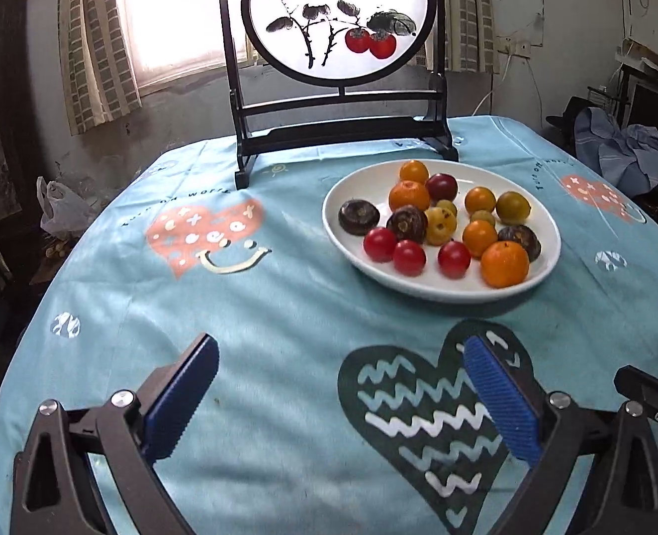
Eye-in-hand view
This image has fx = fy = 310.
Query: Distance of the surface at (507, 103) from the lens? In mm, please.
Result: 968 millimetres
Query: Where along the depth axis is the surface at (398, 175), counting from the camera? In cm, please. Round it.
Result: 38 centimetres
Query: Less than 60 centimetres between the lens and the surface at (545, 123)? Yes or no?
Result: no
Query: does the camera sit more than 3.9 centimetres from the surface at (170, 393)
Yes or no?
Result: yes
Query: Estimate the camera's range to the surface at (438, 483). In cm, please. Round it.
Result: 14 centimetres
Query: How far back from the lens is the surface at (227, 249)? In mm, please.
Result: 320 millimetres
